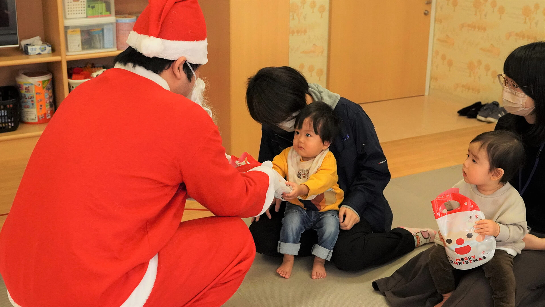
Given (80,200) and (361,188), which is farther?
(361,188)

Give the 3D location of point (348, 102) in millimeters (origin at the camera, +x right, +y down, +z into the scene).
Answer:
(300, -201, 2164)

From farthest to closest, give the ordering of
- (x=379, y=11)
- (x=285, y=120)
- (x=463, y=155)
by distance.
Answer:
(x=379, y=11)
(x=463, y=155)
(x=285, y=120)

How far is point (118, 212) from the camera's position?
1355 millimetres

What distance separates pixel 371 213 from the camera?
2.25m

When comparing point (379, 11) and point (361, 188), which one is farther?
point (379, 11)

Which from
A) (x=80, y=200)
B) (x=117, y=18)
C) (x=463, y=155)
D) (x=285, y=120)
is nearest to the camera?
(x=80, y=200)

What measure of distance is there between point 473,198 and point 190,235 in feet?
3.11

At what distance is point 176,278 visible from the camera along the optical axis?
4.93 ft

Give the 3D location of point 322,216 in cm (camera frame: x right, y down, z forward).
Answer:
(20, 25, 217)

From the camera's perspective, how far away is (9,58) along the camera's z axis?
267cm

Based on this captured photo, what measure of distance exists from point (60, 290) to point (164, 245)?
0.93 ft

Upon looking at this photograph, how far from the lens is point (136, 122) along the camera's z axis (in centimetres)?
136

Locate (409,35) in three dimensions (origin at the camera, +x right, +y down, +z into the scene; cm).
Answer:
(127, -110, 509)

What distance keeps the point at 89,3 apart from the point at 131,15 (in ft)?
0.94

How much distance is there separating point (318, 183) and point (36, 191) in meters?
1.01

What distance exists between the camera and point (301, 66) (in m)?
4.46

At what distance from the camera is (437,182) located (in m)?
3.16

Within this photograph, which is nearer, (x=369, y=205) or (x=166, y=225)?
(x=166, y=225)

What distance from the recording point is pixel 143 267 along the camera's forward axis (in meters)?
1.45

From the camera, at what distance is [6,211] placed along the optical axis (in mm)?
2707

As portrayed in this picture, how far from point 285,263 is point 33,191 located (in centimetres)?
112

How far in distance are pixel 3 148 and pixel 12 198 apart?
277 millimetres
